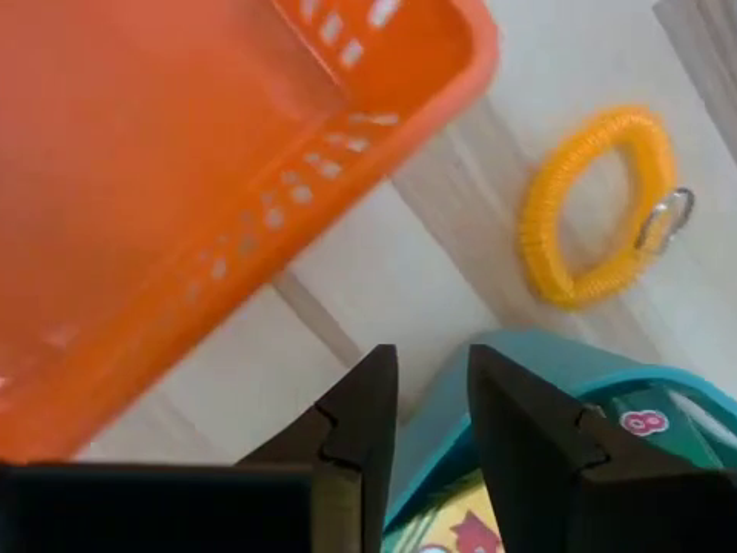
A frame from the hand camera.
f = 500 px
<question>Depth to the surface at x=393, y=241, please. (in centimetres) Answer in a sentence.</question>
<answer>The distance from the camera to the surface at x=393, y=241 is 14.3 cm.</answer>
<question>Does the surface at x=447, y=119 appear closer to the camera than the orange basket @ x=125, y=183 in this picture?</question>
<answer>yep</answer>
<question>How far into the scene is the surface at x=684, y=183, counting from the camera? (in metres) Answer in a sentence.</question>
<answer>The distance between the lens and the surface at x=684, y=183 is 0.152 m.</answer>
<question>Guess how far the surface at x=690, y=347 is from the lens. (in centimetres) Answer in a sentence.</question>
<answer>From where the picture was taken, the surface at x=690, y=347 is about 16.5 cm away.</answer>
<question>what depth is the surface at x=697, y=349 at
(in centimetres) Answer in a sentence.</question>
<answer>The range from the camera to the surface at x=697, y=349 is 16.5 cm.</answer>
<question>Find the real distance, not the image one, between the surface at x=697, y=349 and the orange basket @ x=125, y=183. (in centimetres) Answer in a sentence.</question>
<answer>The direct distance between the surface at x=697, y=349 and the orange basket @ x=125, y=183 works out to 18.4 cm.</answer>
